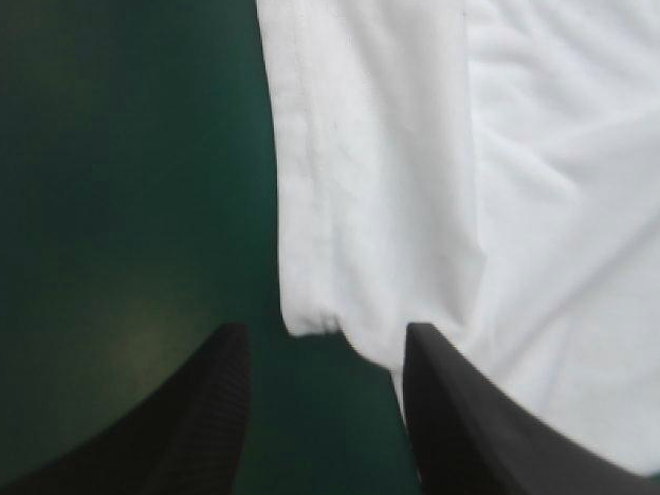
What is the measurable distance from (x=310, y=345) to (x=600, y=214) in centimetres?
13.7

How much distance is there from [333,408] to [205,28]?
17.9 cm

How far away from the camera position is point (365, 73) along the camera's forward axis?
0.230 meters

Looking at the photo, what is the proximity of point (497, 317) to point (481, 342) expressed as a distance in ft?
0.041

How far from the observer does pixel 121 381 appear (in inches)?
9.25

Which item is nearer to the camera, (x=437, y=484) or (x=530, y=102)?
(x=437, y=484)

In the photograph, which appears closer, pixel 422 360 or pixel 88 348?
pixel 422 360

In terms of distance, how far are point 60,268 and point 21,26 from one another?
0.366 feet

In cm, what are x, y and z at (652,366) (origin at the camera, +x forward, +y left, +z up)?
(22.7, -13.6, -5.0)

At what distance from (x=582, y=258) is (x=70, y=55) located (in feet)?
0.798

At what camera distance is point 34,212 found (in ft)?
0.772

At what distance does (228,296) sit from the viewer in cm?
23.3

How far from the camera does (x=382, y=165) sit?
0.230 meters

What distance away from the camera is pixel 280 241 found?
23.0cm

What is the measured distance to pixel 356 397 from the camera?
232mm

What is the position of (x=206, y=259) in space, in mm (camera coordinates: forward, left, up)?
(233, 55, -5)

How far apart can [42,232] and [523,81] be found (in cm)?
22.3

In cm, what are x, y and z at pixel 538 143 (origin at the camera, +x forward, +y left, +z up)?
(22.8, -9.1, 4.5)

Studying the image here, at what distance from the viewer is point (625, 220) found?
0.227 m

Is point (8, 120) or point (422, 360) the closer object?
point (422, 360)

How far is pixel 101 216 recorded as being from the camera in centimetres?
23.4
